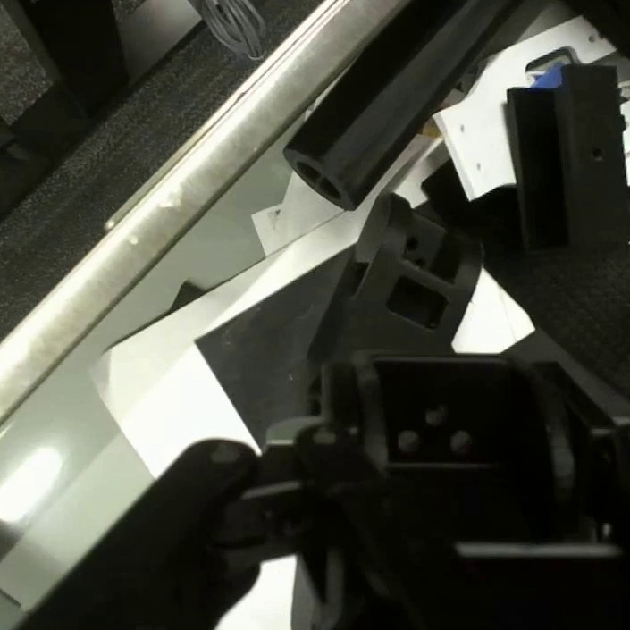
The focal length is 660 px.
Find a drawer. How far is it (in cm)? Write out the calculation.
Location: (44, 333)
Edge pixels: (58, 283), (98, 322)
Apparent size = sqrt((98 - 58)^2 + (322 - 283)^2) = 56 px
Real size: about 1.7 cm
Distance = focal length * real size / apparent size = 660 * 1.7 / 56 = 20.0 cm
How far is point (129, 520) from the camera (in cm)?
10.0
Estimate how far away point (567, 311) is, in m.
0.329
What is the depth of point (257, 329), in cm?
29.4
